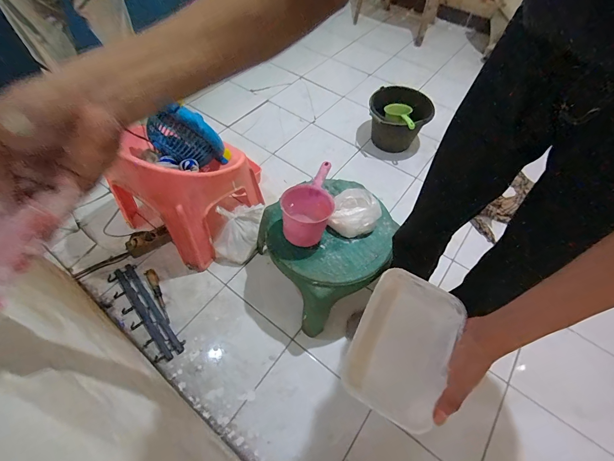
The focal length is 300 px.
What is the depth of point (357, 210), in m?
0.874
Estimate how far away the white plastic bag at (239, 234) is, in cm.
111.2
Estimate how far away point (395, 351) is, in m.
0.387
